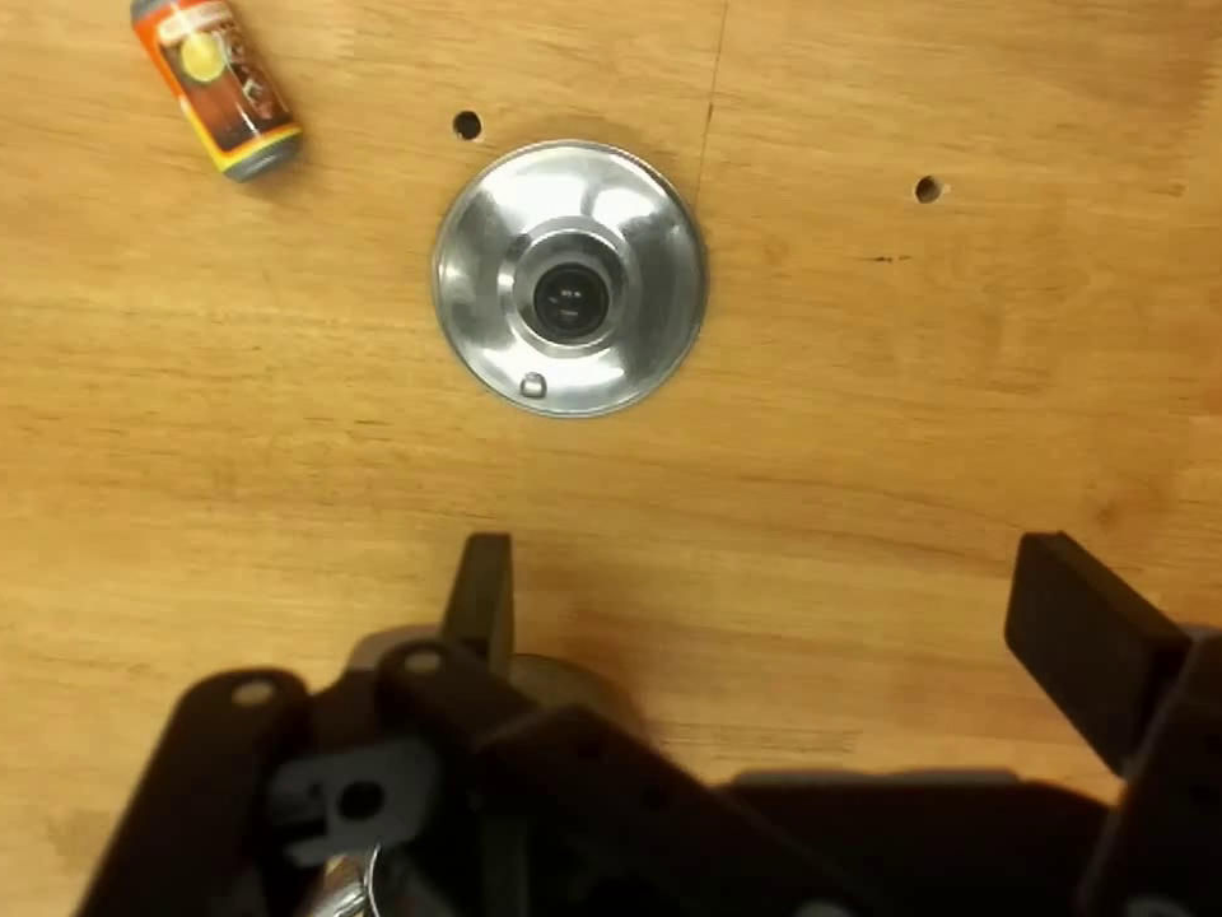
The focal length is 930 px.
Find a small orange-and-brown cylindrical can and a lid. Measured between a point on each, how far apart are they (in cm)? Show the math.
Small orange-and-brown cylindrical can: at (227, 125), depth: about 28.5 cm
Lid: at (567, 250), depth: about 31.1 cm
Gap in the image plane: about 10.7 cm
Depth gap = 31.1 - 28.5 = 2.6 cm
Distance = sqrt(gap in the image plane^2 + depth gap^2) = sqrt(10.7^2 + 2.6^2) = 11.0 cm
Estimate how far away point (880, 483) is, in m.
0.364
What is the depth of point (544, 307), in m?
0.307
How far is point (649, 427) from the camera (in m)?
0.352
